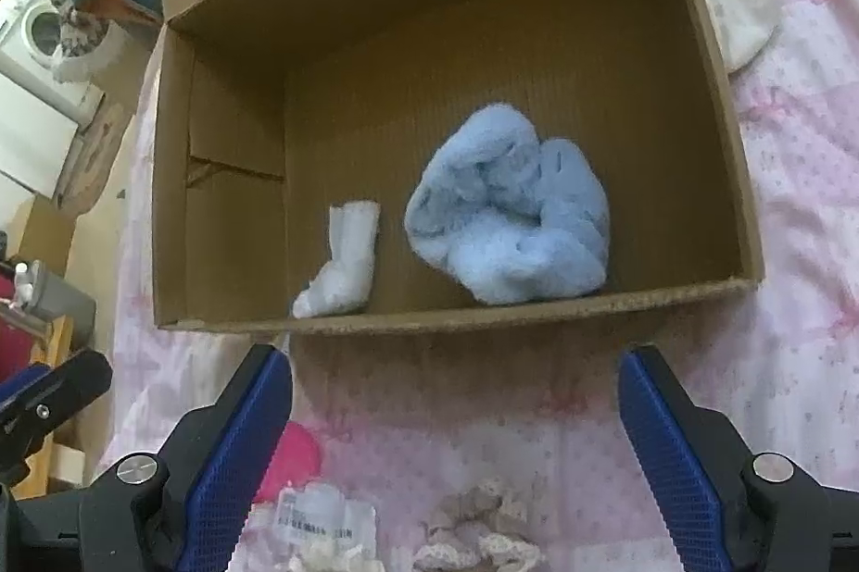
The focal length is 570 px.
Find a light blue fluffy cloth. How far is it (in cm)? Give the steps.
Pixel: (511, 221)
Opposite edges: (427, 164), (608, 270)
Apparent size = sqrt((608 - 427)^2 + (270 - 164)^2) = 210 px
Physical size: about 8.8 cm
Distance from the camera = focal length * physical size / apparent size = 570 * 8.8 / 210 = 23.9 cm
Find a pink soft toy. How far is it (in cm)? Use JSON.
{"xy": [295, 457], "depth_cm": 27.1}
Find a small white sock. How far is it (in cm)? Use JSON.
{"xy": [344, 263], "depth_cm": 31.6}
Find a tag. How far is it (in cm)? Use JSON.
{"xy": [347, 525], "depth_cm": 24.5}
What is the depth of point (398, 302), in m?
0.31
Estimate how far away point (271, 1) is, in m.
0.30
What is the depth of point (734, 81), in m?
0.27
